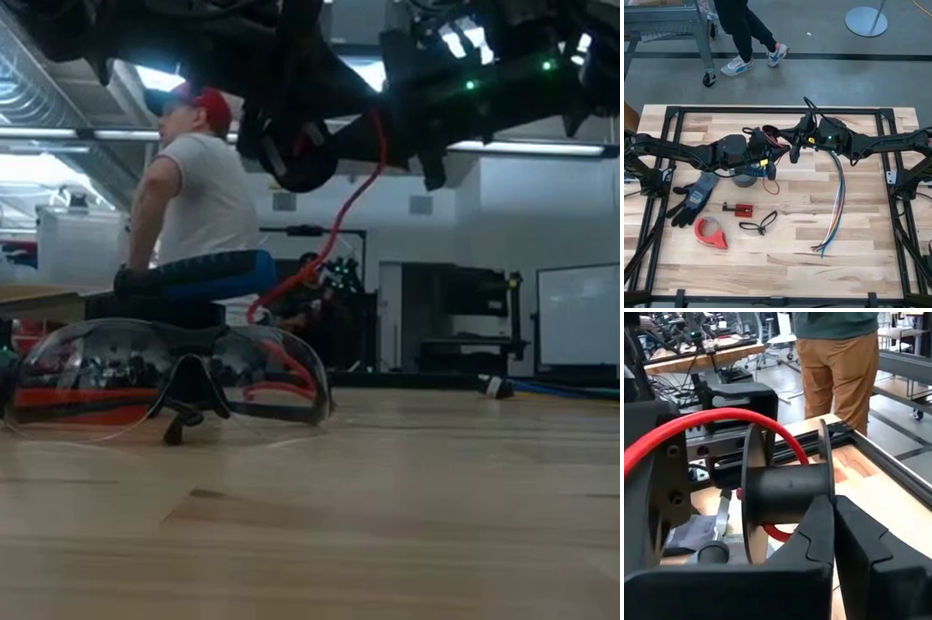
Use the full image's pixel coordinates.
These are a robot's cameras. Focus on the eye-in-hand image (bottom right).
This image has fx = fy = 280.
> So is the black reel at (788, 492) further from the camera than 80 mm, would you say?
Yes.
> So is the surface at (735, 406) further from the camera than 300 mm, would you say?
No.
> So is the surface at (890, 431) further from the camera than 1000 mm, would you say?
Yes.
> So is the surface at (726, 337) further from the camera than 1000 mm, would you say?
Yes.
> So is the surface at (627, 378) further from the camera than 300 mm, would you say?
No.
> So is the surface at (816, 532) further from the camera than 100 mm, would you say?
No.
